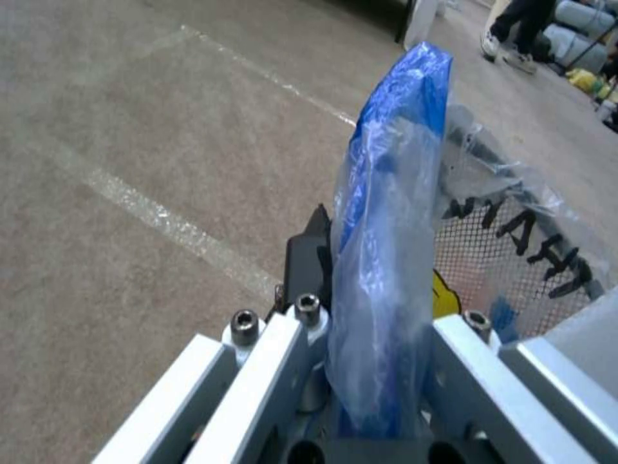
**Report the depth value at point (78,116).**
61.4 centimeters

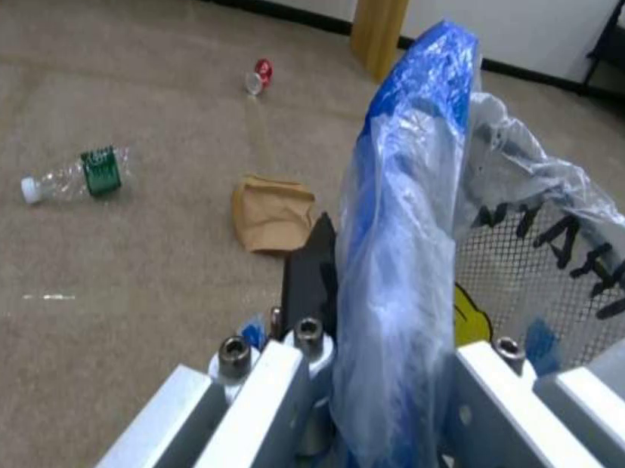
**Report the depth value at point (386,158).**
10.5 centimeters

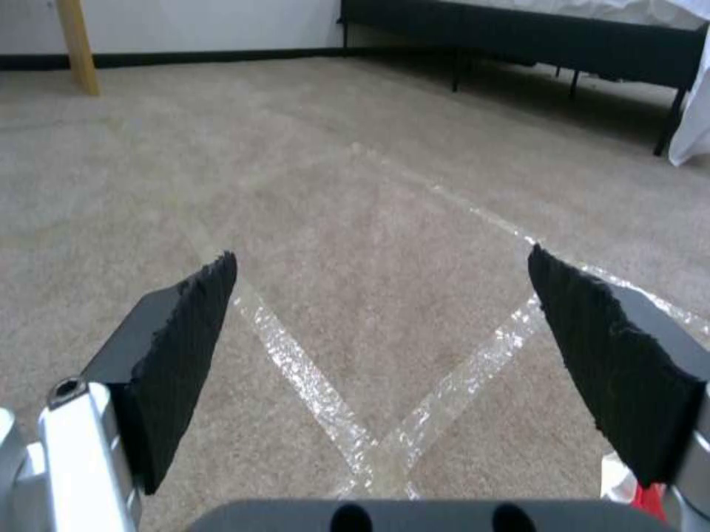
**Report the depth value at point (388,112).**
154.9 centimeters

